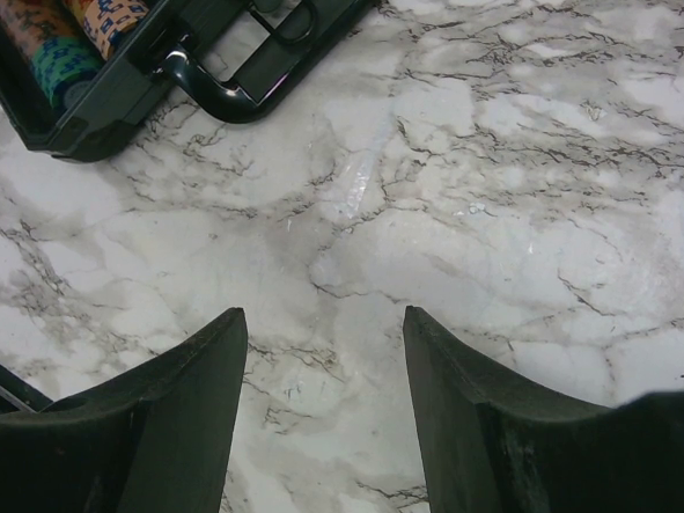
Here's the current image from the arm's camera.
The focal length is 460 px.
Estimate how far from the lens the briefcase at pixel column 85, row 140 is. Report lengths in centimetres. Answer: ~27.1 centimetres
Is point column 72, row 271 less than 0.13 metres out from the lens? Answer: no
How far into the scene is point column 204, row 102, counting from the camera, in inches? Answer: ~10.0 inches
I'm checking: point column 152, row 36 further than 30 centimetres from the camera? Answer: no
